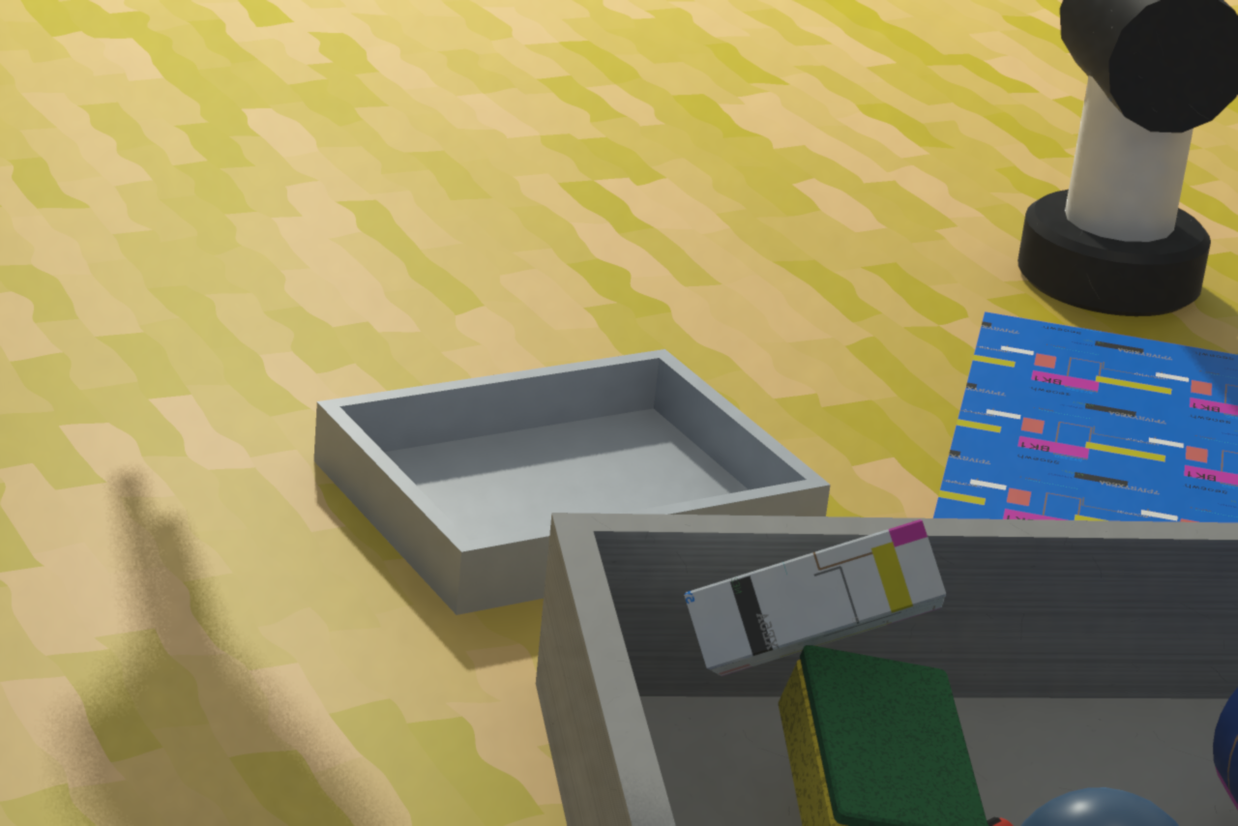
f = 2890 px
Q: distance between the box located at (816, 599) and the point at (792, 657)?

Approximately 126 mm.

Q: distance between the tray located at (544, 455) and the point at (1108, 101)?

Approximately 382 mm.

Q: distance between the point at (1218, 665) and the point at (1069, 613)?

Approximately 69 mm.

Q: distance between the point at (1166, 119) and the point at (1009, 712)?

Approximately 440 mm.

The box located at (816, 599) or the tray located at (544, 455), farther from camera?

The tray.

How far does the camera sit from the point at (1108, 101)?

Approximately 1471 mm.

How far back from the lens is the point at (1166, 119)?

Approximately 1454 mm.

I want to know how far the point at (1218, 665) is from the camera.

Approximately 1142 mm.

